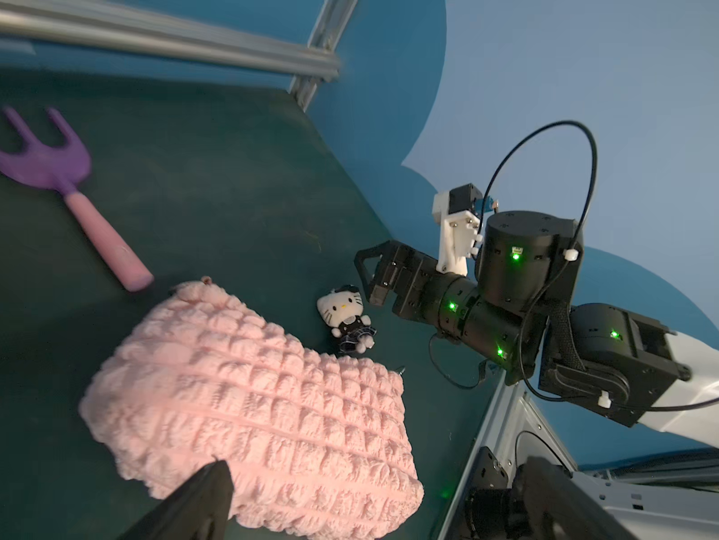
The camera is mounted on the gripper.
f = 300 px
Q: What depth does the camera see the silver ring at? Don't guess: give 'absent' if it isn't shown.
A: absent
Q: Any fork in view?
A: yes
